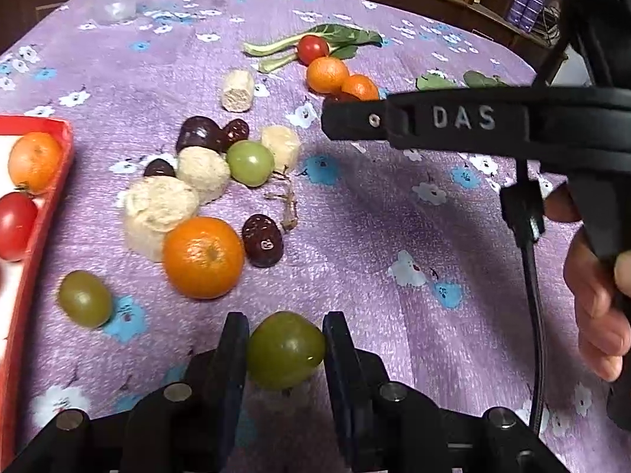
An arrow drawn on the photo from the orange at x=201, y=248 to the dark red tomato at x=14, y=213 points which way horizontally, right or left?
left

Turning the picture a quarter turn counterclockwise, is the dark red tomato at x=14, y=213 then below or above the orange at x=201, y=248?
below

